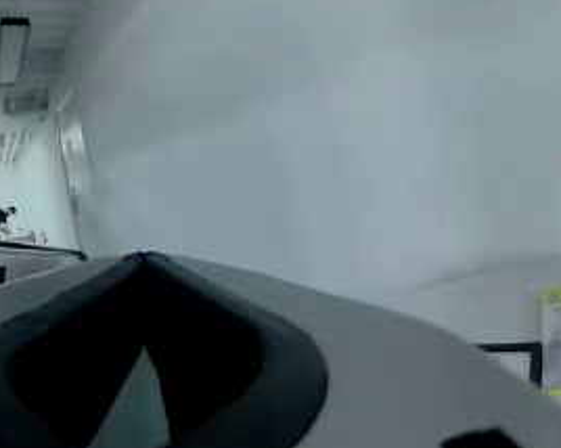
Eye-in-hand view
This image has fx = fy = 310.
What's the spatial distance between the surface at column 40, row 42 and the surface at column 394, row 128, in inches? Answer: ~113.6 inches.
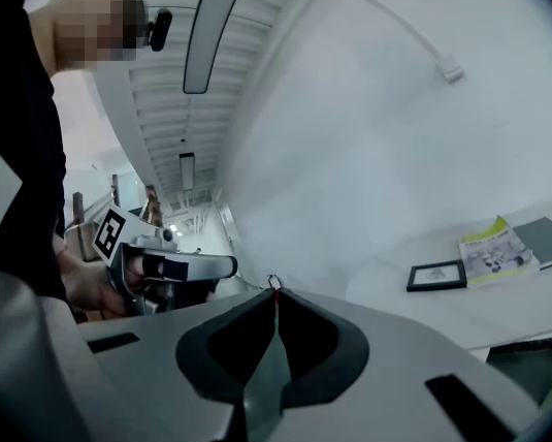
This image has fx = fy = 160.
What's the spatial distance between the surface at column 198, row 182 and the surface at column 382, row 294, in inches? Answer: ~136.5 inches.
